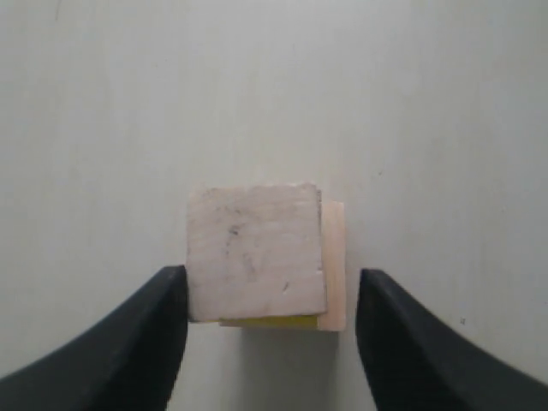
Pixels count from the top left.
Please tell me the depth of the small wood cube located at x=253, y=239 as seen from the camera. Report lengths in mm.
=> 128 mm
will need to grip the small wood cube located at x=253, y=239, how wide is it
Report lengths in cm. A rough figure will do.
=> 4 cm
